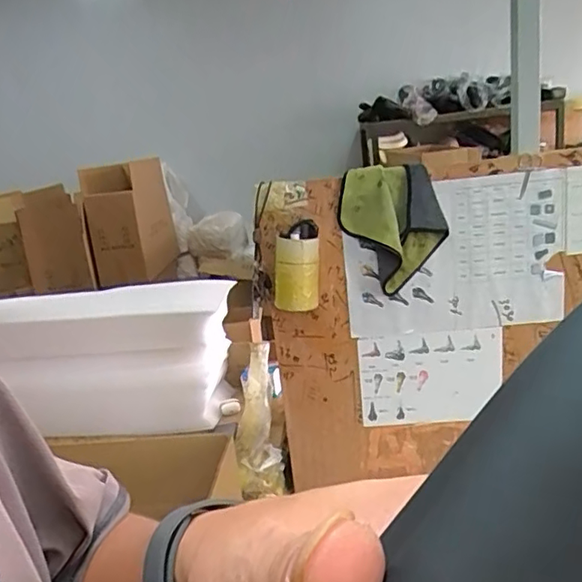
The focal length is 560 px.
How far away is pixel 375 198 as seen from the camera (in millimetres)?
1004

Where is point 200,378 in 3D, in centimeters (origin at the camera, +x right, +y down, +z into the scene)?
(-22.1, 21.3, 137.7)

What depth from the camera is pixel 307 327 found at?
3.669 feet

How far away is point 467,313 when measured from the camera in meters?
1.071

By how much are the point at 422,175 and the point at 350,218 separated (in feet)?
0.491

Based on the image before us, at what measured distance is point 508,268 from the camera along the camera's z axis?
105.4cm

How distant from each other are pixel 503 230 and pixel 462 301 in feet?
0.492

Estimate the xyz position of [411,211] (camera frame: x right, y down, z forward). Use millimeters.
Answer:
(215, -141, 1009)

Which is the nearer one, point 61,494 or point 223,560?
point 223,560

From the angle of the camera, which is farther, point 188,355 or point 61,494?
point 188,355

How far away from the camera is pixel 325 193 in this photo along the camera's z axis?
40.60 inches

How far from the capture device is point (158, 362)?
1417mm

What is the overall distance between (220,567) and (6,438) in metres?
0.180

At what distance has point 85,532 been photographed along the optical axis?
0.310m

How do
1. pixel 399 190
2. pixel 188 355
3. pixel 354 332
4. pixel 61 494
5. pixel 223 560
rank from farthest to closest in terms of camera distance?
pixel 188 355, pixel 354 332, pixel 399 190, pixel 61 494, pixel 223 560

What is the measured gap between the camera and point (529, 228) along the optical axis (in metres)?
1.037

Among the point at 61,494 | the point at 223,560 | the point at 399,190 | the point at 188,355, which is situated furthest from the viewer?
the point at 188,355

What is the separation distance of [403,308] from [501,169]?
305 mm

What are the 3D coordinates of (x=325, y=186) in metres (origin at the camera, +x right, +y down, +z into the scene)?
(0.062, -0.190, 1.028)

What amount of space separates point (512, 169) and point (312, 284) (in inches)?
16.10

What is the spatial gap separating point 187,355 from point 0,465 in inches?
44.01

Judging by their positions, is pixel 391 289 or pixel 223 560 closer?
pixel 223 560

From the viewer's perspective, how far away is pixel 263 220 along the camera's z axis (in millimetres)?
1050
